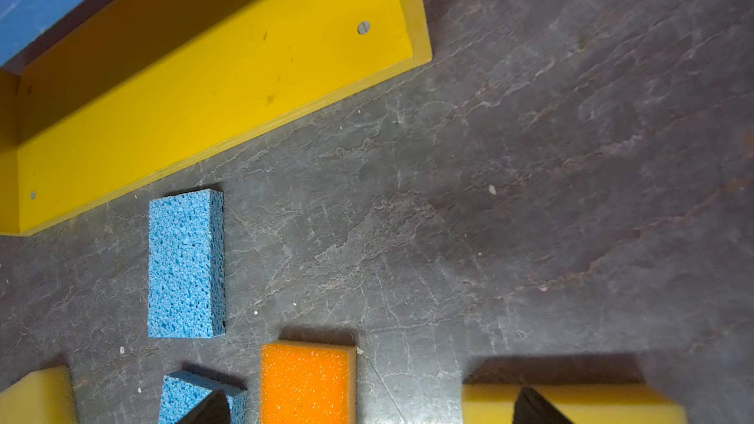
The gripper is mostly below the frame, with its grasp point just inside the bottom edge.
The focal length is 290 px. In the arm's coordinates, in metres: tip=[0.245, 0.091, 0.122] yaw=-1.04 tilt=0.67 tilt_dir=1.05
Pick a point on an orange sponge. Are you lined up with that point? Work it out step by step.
Orange sponge: pixel (307, 377)
Where the gripper would land if lowered vertically: (424, 338)
Error right in the image: about -0.078 m
Error up in the image: about -0.026 m
Image right, in the arm's axes = (cos(yaw), sin(yaw)) = (cos(-1.04), sin(-1.04)) = (0.506, -0.862)
Image up, in the arm's axes = (-sin(yaw), cos(yaw)) = (0.862, 0.506)
Move = error right * image right + error up * image up = -0.078 * (0.506, -0.862) + (-0.026) * (0.862, 0.506) = (-0.062, 0.054) m
New position = tip + move = (0.245, 0.091) + (-0.062, 0.054) = (0.183, 0.145) m
Distance to move = sqrt((-0.062)^2 + 0.054^2) = 0.082 m
Lined up (within 0.02 m)? 0.082 >= 0.02, so no
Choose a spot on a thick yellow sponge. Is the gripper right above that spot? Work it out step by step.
Thick yellow sponge: pixel (30, 417)
Where the gripper would land if lowered vertically: (424, 338)
Error right in the image: about -0.393 m
Error up in the image: about -0.093 m
Image right, in the arm's axes = (cos(yaw), sin(yaw)) = (cos(-1.04), sin(-1.04)) = (0.506, -0.862)
Image up, in the arm's axes = (-sin(yaw), cos(yaw)) = (0.862, 0.506)
Move = error right * image right + error up * image up = -0.393 * (0.506, -0.862) + (-0.093) * (0.862, 0.506) = (-0.279, 0.292) m
New position = tip + move = (0.245, 0.091) + (-0.279, 0.292) = (-0.034, 0.383) m
Distance to move = sqrt((-0.279)^2 + 0.292^2) = 0.404 m
Lined up (within 0.02 m)? 0.404 >= 0.02, so no
